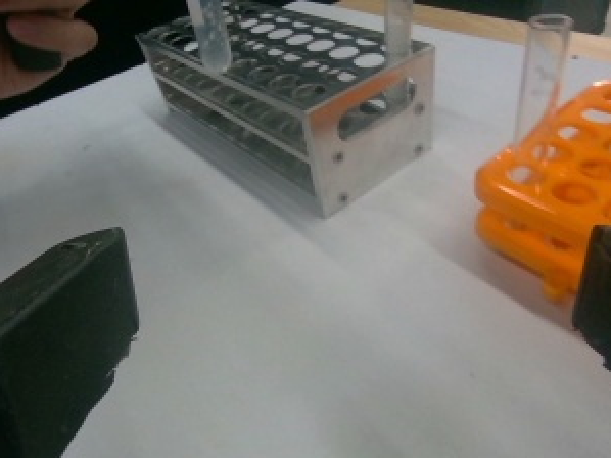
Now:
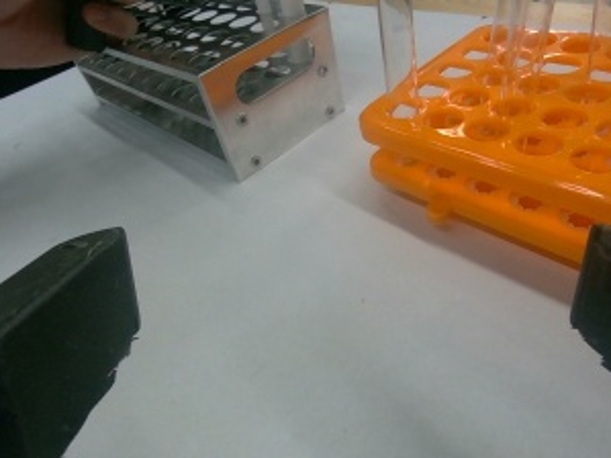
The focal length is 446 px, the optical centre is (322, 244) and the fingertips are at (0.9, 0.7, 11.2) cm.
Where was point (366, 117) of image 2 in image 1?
[484, 177]
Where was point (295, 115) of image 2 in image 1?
[386, 152]
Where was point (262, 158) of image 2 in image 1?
[350, 194]
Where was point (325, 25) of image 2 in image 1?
[430, 63]
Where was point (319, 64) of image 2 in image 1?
[417, 102]
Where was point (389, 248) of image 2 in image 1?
[495, 317]
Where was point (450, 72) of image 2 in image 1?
[568, 132]
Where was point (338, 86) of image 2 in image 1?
[430, 124]
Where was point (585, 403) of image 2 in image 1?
out of view
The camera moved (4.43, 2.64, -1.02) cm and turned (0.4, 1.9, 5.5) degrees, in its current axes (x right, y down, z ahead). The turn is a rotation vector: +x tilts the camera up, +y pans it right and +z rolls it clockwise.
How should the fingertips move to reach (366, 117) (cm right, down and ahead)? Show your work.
Same point in image 1: (484, 177)
Lens distortion: small
Corrected for the turn = (484, 177) rotated by (-0.4, -1.9, -5.5) degrees = (460, 167)
Shift in x = 460 − 366 = 94 px
Pixels from centre = 460 − 322 = 138 px
Depth = (focal length × move right − pixels from centre × move ahead) / shift = (446 × 4.43 − 138 × (-1.02)) / 94 = (1975.78 − (-140.76)) / 94 = 2116.54 / 94 = 22.5 cm
Right of the camera = (x − centre x) × depth / focal length = (366 − 322) × 22.5 / 446 = 2.2 cm
Down from the camera = (y − centre y) × depth / focal length = (117 − 244) × 22.5 / 446 = -6.4 cm
From the fingertips = (right, down, depth) − fingertips = (2.2, -6.4, 22.5) − (0.9, 0.7, 11.2) = (1.3, -7.1, 11.3) cm
Would the fingertips close on that exact spot? no
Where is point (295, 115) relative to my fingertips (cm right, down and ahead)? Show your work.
Same point in image 1: (386, 152)
Lens distortion: small
Corrected for the turn = (386, 152) rotated by (-0.4, -1.9, -5.5) degrees = (362, 151)
Shift in x = 362 − 295 = 67 px
Pixels from centre = 362 − 322 = 40 px
Depth = (focal length × move right − pixels from centre × move ahead) / shift = (446 × 4.43 − 40 × (-1.02)) / 67 = (1975.78 − (-40.8)) / 67 = 2016.58 / 67 = 30.1 cm
Right of the camera = (x − centre x) × depth / focal length = (295 − 322) × 30.1 / 446 = -1.8 cm
Down from the camera = (y − centre y) × depth / focal length = (115 − 244) × 30.1 / 446 = -8.7 cm
From the fingertips = (right, down, depth) − fingertips = (-1.8, -8.7, 30.1) − (0.9, 0.7, 11.2) = (-2.7, -9.4, 18.9) cm
Would the fingertips close on that exact spot? no
